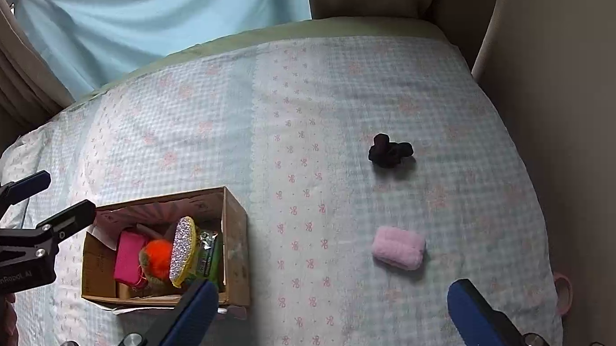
In the camera image, which way should you not move to go from the black scrunchie toward the green packet near 208,261, right or left? -> Right.
Which way would you flick the orange fluffy toy, right or left from the camera's view, to widen its gap to the black scrunchie? -> Left.
